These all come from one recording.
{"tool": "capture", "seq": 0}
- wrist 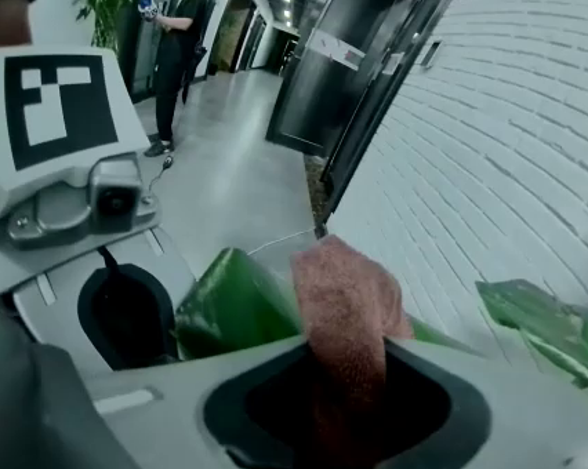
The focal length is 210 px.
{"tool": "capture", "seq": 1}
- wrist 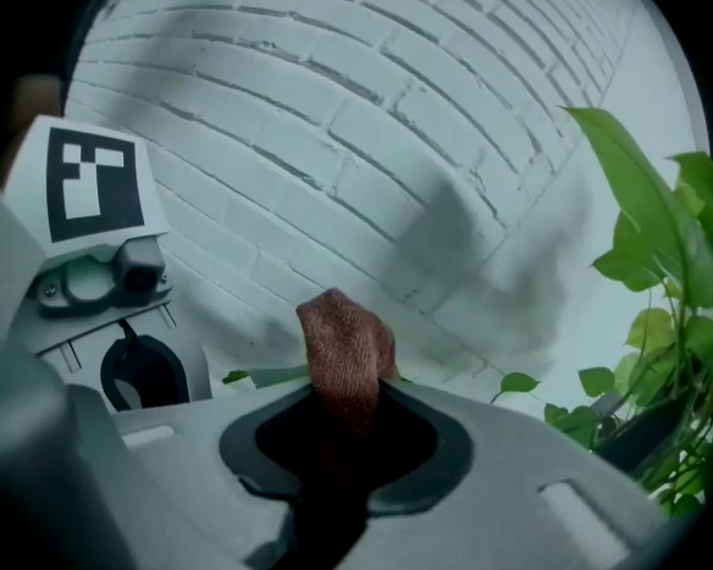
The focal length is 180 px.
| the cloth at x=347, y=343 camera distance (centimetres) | 9.0 |
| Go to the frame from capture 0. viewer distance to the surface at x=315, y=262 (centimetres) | 10.6 |
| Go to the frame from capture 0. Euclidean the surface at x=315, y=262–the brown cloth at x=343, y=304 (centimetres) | 2.7 |
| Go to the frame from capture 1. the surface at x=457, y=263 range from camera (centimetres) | 25.7 |
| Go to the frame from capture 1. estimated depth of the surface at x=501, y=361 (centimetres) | 36.4 |
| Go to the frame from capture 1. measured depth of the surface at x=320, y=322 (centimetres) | 10.0 |
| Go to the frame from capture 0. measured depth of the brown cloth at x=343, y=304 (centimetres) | 8.6 |
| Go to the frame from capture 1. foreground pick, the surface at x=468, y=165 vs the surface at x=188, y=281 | surface at x=468, y=165 |
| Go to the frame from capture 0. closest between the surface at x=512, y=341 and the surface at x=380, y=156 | surface at x=512, y=341 |
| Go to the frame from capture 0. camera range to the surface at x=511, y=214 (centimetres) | 34.0 |
